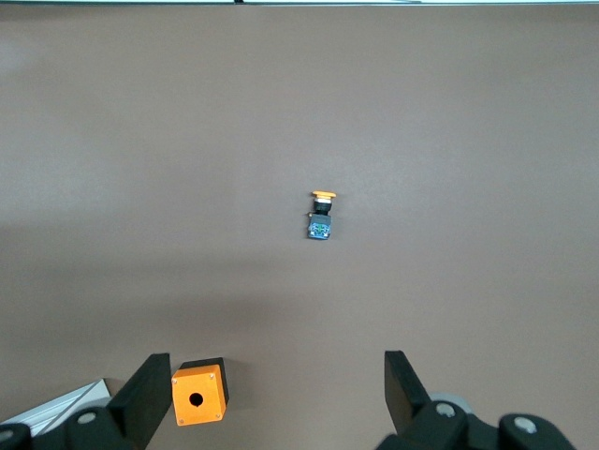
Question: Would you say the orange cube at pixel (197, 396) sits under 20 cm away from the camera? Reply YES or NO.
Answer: NO.

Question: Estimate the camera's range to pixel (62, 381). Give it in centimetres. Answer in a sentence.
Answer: The camera's distance to pixel (62, 381) comes out to 63.1 cm.

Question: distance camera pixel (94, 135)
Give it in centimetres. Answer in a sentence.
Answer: Pixel (94, 135) sits 60.9 cm from the camera.

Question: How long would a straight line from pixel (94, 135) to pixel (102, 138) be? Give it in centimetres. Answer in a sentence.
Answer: The 3D distance between pixel (94, 135) and pixel (102, 138) comes to 1.4 cm.

